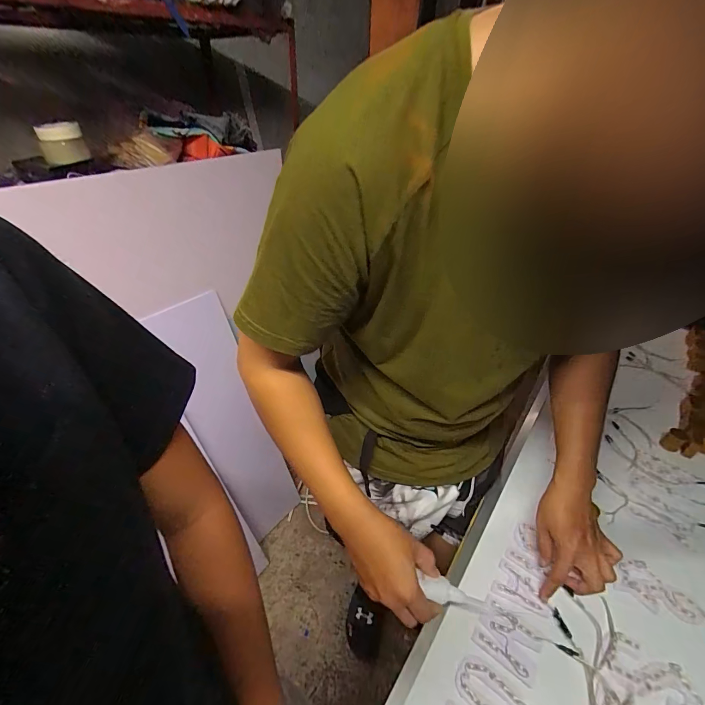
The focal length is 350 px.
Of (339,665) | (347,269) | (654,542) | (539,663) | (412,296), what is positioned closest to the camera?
(347,269)

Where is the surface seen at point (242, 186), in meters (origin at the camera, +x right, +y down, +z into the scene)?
(-0.322, -0.484, 1.035)

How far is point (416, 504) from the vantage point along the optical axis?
638 millimetres

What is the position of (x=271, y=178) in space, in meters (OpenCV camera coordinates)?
(-0.238, -0.514, 1.047)

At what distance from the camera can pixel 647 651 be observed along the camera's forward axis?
484 mm

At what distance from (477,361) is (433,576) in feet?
0.896

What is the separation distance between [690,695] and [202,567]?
625 mm

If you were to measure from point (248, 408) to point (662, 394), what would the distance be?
118.6cm

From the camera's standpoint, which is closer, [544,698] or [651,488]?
[544,698]

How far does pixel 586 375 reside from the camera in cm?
50.3

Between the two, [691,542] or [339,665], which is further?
[339,665]

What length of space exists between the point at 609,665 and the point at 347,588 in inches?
36.35

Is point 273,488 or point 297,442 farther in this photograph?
point 273,488

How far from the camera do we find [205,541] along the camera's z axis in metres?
0.337

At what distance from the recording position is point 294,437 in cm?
42.8

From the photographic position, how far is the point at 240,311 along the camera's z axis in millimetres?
358

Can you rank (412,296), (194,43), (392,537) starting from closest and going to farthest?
(412,296) < (392,537) < (194,43)

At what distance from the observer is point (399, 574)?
1.334 feet

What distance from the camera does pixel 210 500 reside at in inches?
13.51

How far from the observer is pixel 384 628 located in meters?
1.103

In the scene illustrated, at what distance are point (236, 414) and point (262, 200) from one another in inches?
27.87

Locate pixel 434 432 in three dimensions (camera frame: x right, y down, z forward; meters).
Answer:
(0.121, 0.117, 0.519)

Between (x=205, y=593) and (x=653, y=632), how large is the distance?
61.2 centimetres
